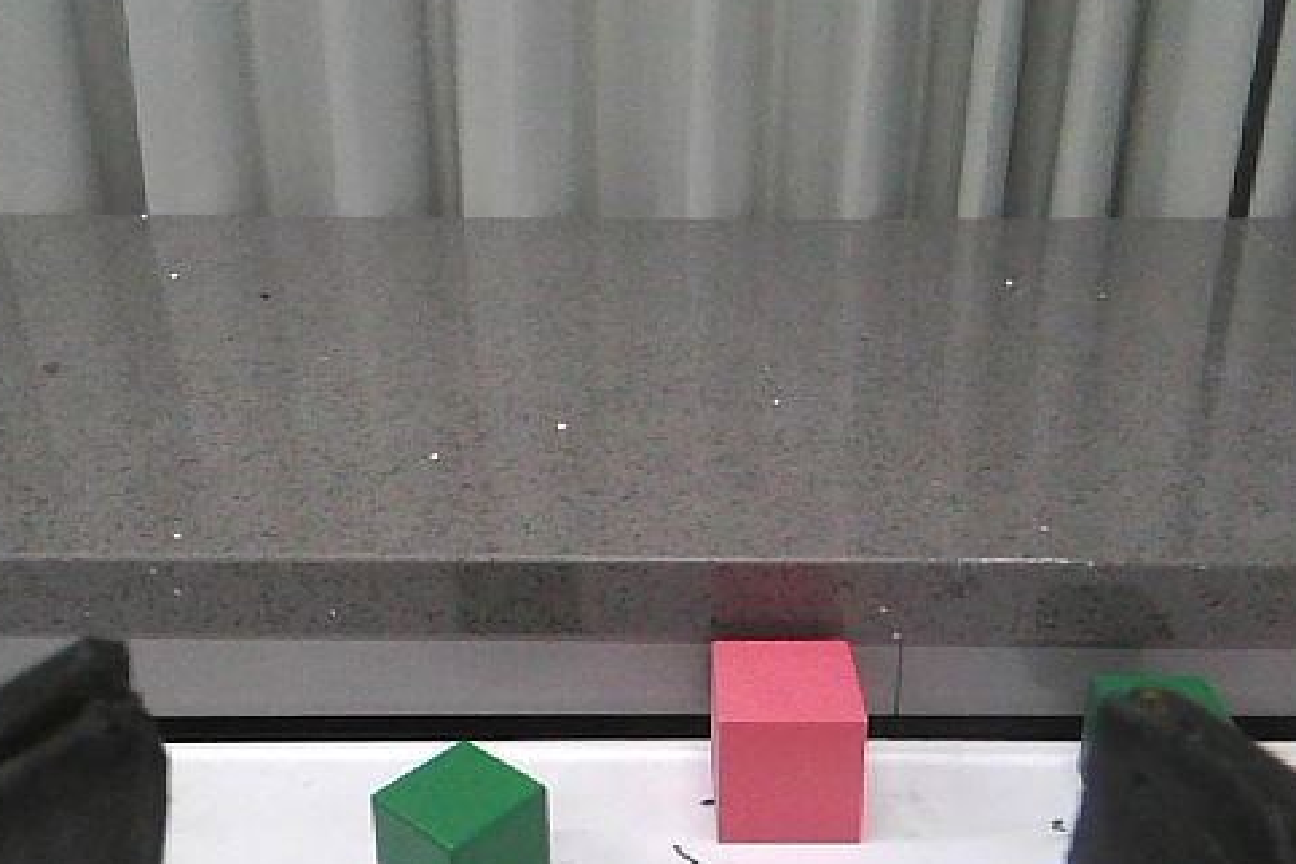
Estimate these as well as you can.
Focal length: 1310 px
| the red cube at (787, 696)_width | 6.0 centimetres |
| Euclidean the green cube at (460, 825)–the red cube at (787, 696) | 14.0 centimetres |
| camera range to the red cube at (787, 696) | 52.9 centimetres |
